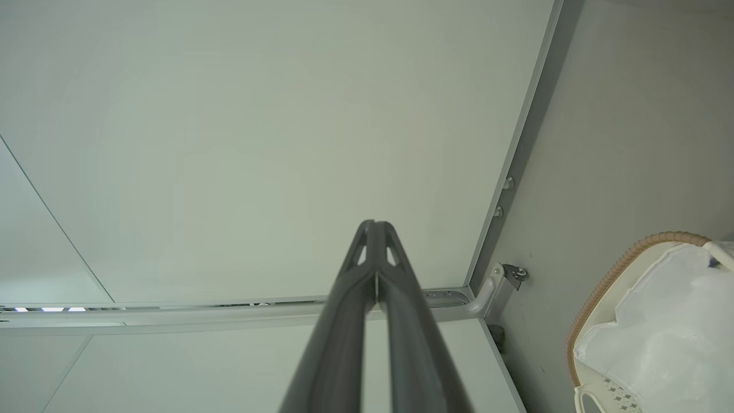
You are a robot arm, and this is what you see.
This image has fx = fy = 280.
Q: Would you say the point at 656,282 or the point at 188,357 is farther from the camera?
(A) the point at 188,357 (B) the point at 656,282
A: (A)
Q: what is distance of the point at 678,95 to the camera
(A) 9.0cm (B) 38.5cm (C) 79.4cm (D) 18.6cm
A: (B)
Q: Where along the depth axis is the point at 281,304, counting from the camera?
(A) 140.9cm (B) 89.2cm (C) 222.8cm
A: (B)
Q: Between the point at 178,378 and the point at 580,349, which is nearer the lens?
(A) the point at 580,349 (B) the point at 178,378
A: (A)
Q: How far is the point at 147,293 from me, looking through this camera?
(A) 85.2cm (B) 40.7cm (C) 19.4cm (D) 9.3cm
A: (A)
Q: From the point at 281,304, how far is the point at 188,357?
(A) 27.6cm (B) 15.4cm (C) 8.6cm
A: (A)
